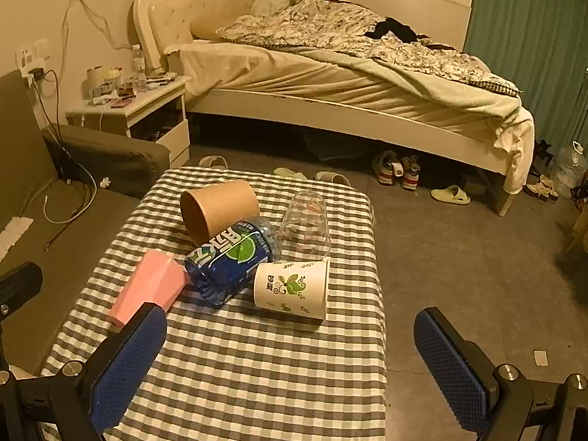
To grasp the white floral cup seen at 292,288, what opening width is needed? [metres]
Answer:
0.08 m
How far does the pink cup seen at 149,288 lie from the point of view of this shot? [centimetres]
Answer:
29 cm
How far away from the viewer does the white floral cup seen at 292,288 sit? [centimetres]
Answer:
31 cm
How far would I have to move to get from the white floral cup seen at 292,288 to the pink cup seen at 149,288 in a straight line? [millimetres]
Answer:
158 mm
